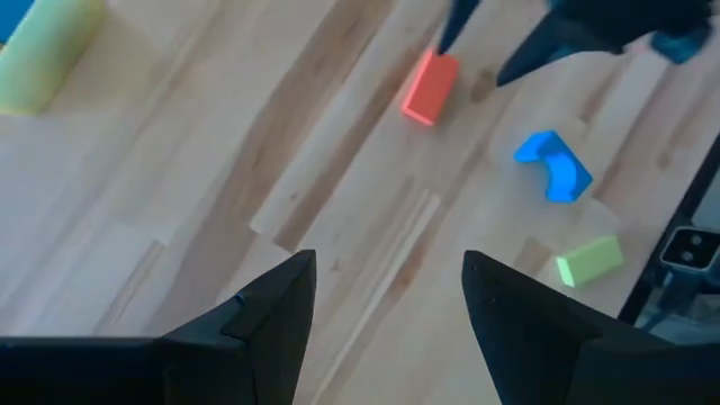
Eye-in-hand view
[request] If a detector's box for the yellow-green block @ (593, 259) landed squarely on the red-orange bar @ (431, 89), is the box displaced to the right or left of where it belongs? Return JSON.
[reply] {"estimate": "left"}
[request] After the yellow-green block @ (593, 259) and the red-orange bar @ (431, 89) trade places, the red-orange bar @ (431, 89) ends up on which side of where it started in the image, right or left? Return JSON.
[reply] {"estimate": "right"}
